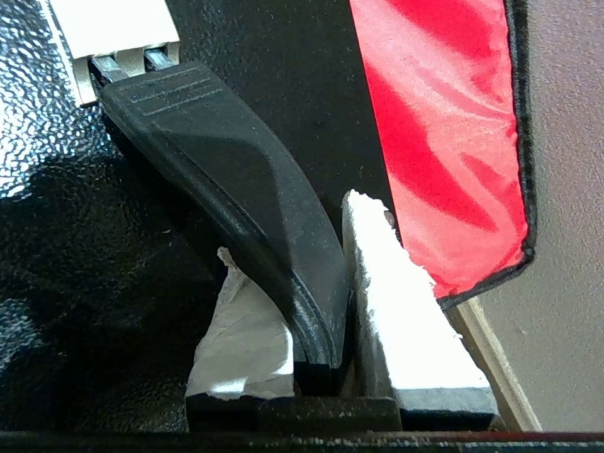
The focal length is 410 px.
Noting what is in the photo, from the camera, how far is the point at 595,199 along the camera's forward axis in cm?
28.1

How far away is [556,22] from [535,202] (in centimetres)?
12.8

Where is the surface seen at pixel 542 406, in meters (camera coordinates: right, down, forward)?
(0.267, 0.201, 0.462)

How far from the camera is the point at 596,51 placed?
0.764ft

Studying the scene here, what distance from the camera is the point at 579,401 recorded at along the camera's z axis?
411mm

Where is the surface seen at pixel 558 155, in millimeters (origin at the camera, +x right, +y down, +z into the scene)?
(173, -48, 282)

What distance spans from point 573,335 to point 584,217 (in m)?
0.131

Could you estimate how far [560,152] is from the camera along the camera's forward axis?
0.920ft

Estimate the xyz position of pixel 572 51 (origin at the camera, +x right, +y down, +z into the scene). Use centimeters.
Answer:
(15.6, -10.1, 24.1)

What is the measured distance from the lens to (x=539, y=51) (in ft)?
0.830

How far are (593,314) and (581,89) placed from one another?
0.191 meters

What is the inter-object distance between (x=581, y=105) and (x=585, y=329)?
20.2 cm

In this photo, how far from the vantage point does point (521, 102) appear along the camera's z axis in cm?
27.6

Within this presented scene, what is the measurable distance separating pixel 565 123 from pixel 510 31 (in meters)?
0.069

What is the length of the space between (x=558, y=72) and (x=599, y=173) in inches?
2.84

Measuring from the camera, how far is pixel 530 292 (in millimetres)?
375

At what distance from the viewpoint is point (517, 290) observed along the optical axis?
387 millimetres

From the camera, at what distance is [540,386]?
0.442 m
